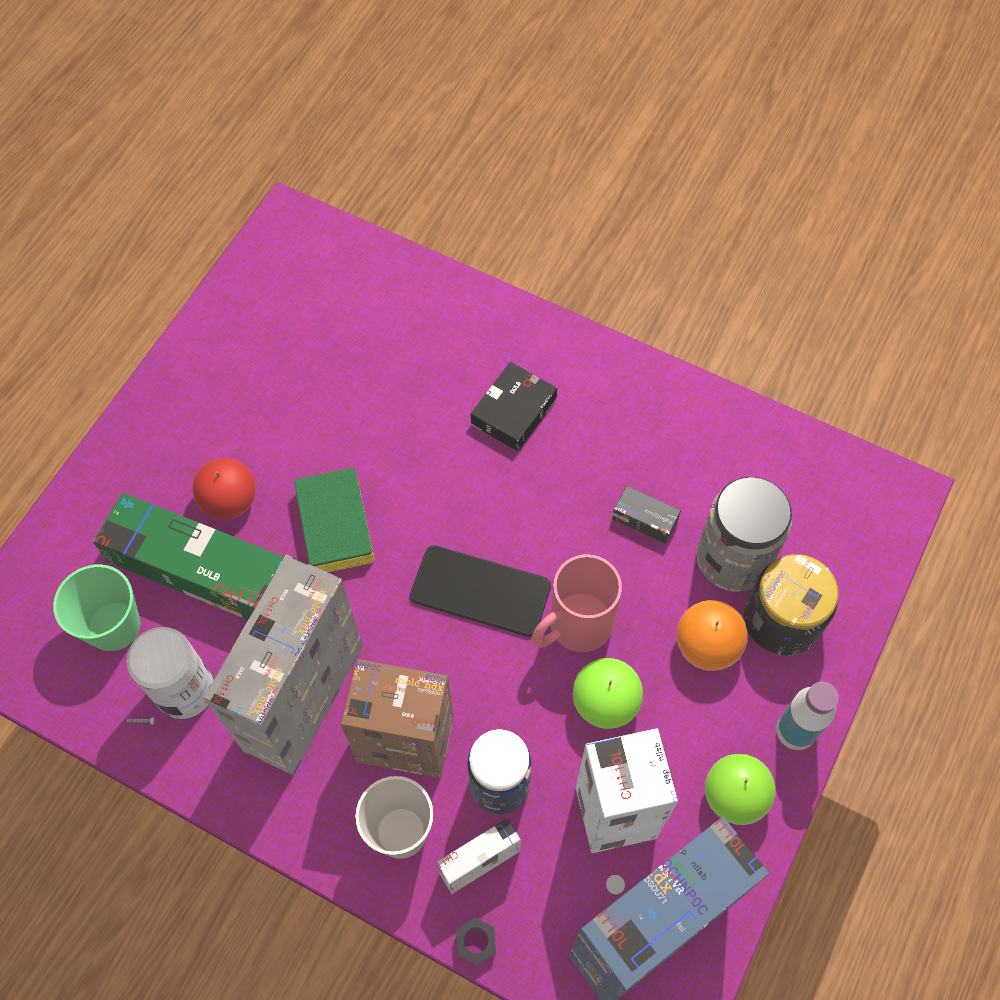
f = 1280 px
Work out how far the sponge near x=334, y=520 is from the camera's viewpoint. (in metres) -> 1.47
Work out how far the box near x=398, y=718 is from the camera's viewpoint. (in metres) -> 1.24
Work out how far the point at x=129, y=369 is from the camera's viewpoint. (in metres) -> 2.32
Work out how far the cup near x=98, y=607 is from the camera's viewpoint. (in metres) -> 1.45
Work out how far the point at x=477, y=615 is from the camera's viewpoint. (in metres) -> 1.44
